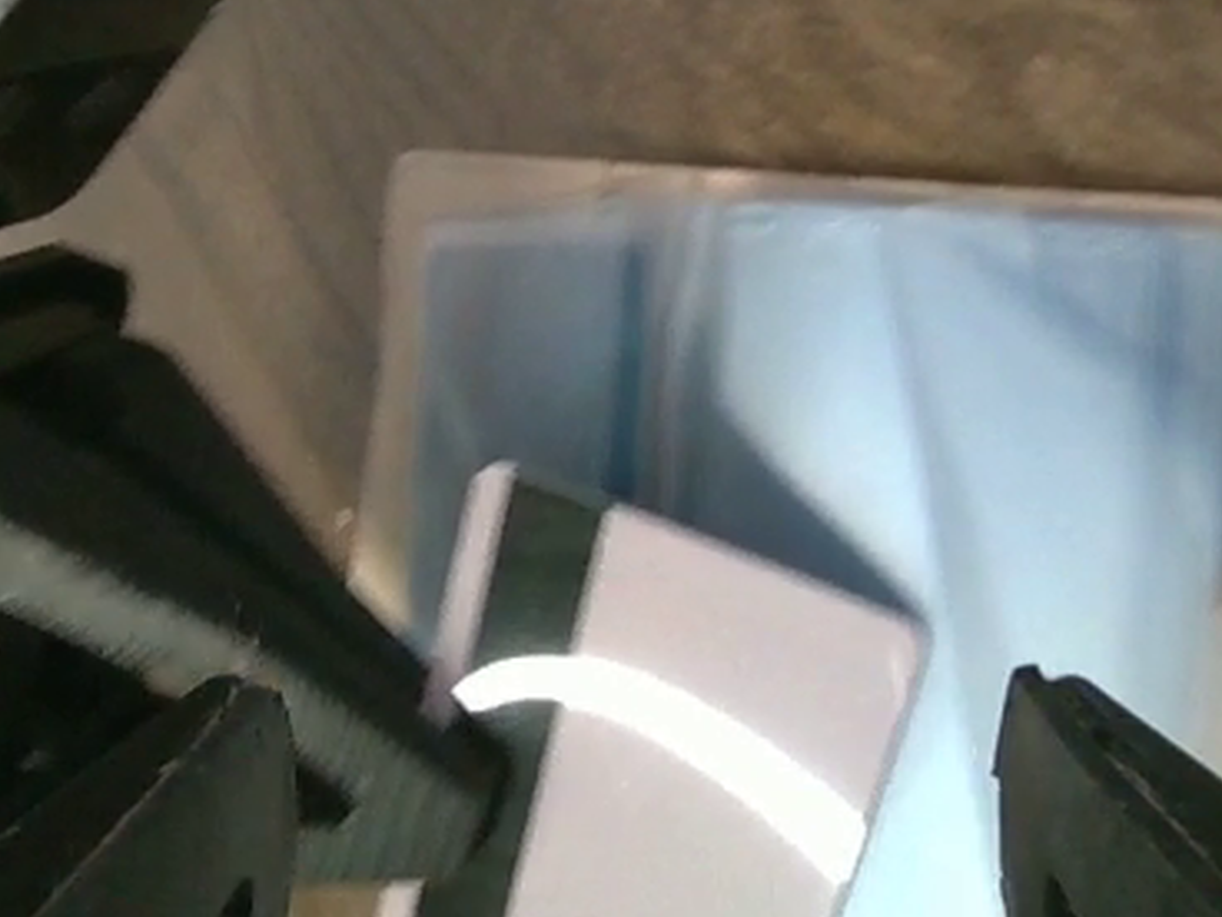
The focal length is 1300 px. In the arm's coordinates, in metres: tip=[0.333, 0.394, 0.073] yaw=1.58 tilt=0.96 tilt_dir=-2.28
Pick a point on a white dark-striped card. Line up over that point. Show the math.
White dark-striped card: pixel (698, 769)
Where the gripper would land: (1017, 677)
Gap right in the picture ~ -0.034 m
Gap up in the picture ~ -0.013 m
Picture right, in the arm's axes = (cos(yaw), sin(yaw)) = (cos(1.58), sin(1.58)) = (-0.009, 1.000)
Picture up, in the arm's axes = (-sin(yaw), cos(yaw)) = (-1.000, -0.009)
Move = gap right * picture right + gap up * picture up = -0.034 * (-0.009, 1.000) + (-0.013) * (-1.000, -0.009) = (0.013, -0.034) m
Target = tip + move = (0.333, 0.394) + (0.013, -0.034) = (0.346, 0.360) m
Length of the move = sqrt(0.013**2 + (-0.034)**2) = 0.036 m
Lined up before the move (within 0.02 m)? 0.036 >= 0.02, so no
